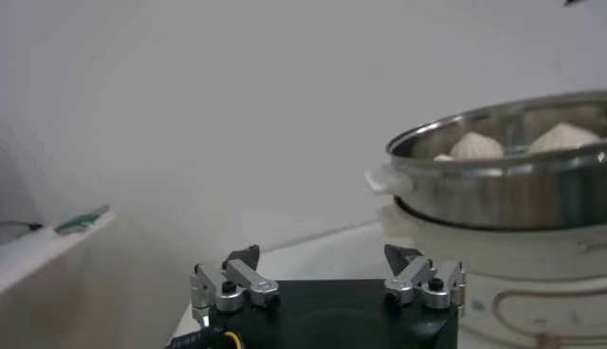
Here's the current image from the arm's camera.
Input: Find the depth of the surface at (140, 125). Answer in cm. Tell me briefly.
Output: From the lens, the surface at (140, 125) is about 64.9 centimeters away.
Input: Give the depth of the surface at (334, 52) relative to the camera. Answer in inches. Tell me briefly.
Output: The surface at (334, 52) sits 24.8 inches from the camera.
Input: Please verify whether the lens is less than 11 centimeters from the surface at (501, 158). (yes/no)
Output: No.
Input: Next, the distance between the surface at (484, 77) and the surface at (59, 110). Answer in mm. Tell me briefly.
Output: Going straight from the surface at (484, 77) to the surface at (59, 110) covers 889 millimeters.
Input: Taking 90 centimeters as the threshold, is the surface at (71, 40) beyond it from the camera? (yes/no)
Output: No.
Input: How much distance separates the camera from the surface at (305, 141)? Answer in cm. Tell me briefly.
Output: The surface at (305, 141) is at a depth of 67.4 centimeters.
